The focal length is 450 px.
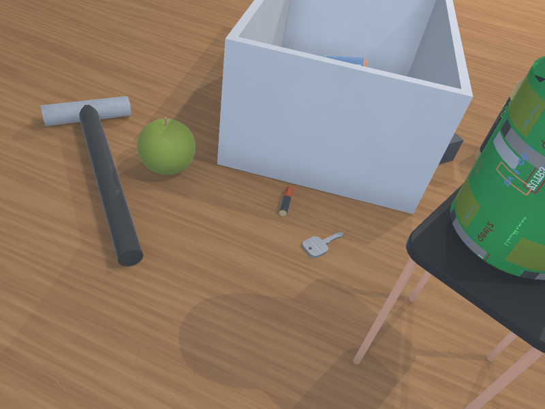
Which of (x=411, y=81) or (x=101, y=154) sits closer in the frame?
(x=411, y=81)

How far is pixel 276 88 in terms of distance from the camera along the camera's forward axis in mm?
491

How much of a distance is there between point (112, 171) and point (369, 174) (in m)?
0.303

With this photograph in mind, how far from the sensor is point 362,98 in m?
0.476

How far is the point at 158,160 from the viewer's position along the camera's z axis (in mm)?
515

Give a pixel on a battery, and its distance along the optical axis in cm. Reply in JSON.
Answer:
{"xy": [286, 201], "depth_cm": 53.5}

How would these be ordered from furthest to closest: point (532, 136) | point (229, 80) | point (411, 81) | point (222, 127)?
1. point (222, 127)
2. point (229, 80)
3. point (411, 81)
4. point (532, 136)

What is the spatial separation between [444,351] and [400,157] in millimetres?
214

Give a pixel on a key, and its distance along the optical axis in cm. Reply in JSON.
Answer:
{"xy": [319, 245], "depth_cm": 50.1}

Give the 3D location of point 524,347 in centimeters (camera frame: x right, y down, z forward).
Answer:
(25.3, 14.4, 44.6)

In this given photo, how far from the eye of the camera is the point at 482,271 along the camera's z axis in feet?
0.930

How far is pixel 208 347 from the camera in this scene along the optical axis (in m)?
0.400

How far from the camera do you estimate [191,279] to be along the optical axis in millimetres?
450

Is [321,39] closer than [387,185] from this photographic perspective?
No

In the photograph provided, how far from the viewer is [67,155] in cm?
55.5

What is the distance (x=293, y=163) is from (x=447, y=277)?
305 millimetres

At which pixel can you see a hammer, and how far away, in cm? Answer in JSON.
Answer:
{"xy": [103, 166], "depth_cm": 51.3}

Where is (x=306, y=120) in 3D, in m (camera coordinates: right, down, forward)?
(0.039, -0.095, 0.510)

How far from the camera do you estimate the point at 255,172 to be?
0.579 meters

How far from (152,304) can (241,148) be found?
22.5 centimetres
